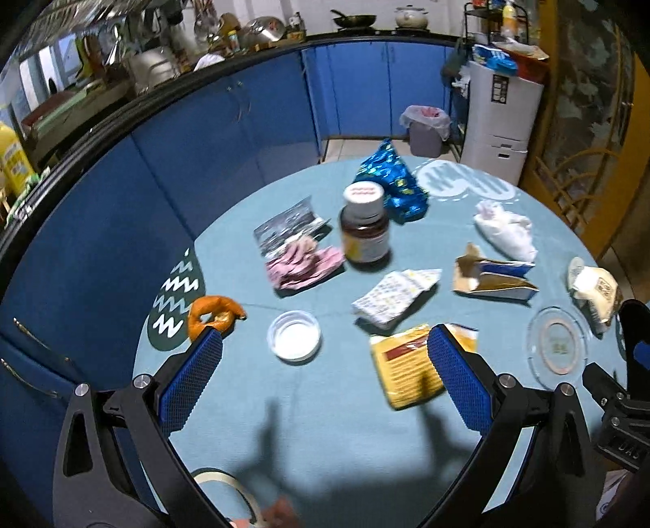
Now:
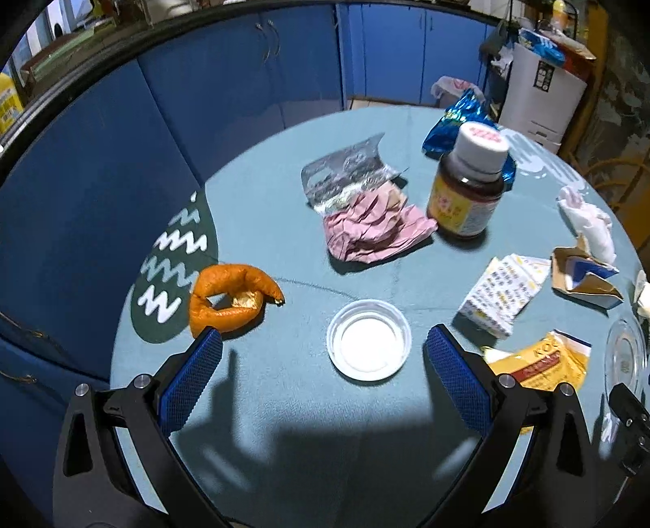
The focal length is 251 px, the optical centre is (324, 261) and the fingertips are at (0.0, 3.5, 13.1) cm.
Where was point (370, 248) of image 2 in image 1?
[298, 279]
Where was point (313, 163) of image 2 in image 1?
[261, 226]
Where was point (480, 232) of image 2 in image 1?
[380, 258]
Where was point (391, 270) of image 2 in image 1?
[313, 292]
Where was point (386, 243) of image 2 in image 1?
[308, 274]
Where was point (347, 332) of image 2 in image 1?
[283, 333]
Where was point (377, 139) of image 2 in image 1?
[309, 200]
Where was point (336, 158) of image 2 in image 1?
[278, 219]
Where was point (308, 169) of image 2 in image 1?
[258, 230]
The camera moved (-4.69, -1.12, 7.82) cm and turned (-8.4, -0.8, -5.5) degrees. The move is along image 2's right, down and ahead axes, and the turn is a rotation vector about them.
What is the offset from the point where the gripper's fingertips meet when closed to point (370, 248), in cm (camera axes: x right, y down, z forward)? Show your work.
Same point in image 1: (298, 279)
Lens distortion: small
Corrected for the turn = (298, 279) rotated by (8.4, 0.8, 5.5) degrees = (302, 240)
Disparity in x = 302 - 370 = -68 px
Pixels from centre = 302 - 324 = -22 px
Depth = (focal length * move right - pixels from centre * move ahead) / disparity = (251 * (-4.69) - (-22) * 7.82) / (-68) = (-1177.19 - (-172.04)) / (-68) = -1005.15 / (-68) = 14.8 cm
Right of the camera = (x - centre x) * depth / focal length = (370 - 324) * 14.8 / 251 = 2.7 cm
Down from the camera = (y - centre y) * depth / focal length = (248 - 261) * 14.8 / 251 = -0.8 cm
From the fingertips = (right, down, depth) - fingertips = (2.7, -0.8, 14.8) - (0.0, 3.5, 13.1) = (2.7, -4.3, 1.7) cm
Between the fingers? no
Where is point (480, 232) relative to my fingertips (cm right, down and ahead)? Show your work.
Same point in image 1: (380, 258)
Lens distortion: too large to triangulate
Depth by eye: about 14.0 cm
Right of the camera: about 10.1 cm
Down from the camera: about -1.9 cm
From the fingertips = (right, down, depth) - fingertips = (10.1, -1.9, 14.0) - (0.0, 3.5, 13.1) = (10.1, -5.4, 0.9) cm
Between the fingers? no
